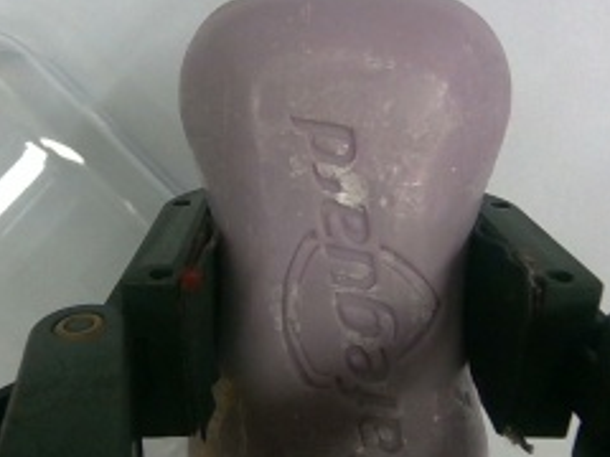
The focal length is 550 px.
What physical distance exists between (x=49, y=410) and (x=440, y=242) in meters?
0.05

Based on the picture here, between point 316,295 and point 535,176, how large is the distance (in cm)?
11.5

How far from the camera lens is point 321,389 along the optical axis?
73 mm

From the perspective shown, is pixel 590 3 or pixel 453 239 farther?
pixel 590 3

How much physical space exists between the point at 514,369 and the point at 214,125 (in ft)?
0.17

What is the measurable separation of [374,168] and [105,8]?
0.395 feet

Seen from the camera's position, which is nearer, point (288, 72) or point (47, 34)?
point (288, 72)

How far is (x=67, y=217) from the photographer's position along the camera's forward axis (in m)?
0.16

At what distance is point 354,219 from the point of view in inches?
2.80

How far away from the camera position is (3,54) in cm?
15.3

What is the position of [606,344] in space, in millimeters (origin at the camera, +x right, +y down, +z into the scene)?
(36, 14, 68)

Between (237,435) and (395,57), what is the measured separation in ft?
0.18

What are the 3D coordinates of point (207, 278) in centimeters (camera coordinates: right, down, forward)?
(-1.4, 0.7, 7.6)

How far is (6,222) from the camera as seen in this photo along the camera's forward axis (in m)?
0.16

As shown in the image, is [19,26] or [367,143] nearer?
[367,143]

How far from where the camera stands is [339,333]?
7.2cm

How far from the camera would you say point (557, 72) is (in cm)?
16.2

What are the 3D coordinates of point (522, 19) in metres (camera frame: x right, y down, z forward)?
(0.063, -0.061, 0.161)

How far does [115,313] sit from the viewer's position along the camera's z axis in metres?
0.07

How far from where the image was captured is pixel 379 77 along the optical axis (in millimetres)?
70
